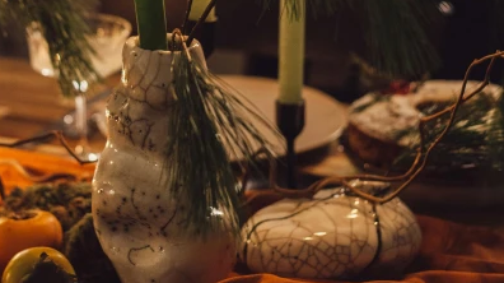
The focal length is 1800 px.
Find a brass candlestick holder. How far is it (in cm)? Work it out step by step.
Pixel: (290, 134)
Edge pixels: (289, 105), (292, 188)
Apparent size = √((292 − 289)² + (188 − 105)²) = 83 px
Real size ≈ 6.8 cm
Distance = focal length × real size / apparent size = 1800 × 6.8 / 83 = 147.5 cm
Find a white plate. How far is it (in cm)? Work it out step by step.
Pixel: (315, 111)
Edge pixels: (222, 77), (340, 133)
Apparent size = √((340 − 222)² + (133 − 77)²) = 131 px
Real size ≈ 12.8 cm
Distance = focal length × real size / apparent size = 1800 × 12.8 / 131 = 175.9 cm
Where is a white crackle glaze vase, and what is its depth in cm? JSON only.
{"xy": [149, 195], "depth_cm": 130.8}
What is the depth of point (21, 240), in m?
1.40
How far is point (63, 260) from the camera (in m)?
1.36
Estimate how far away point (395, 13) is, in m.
1.41
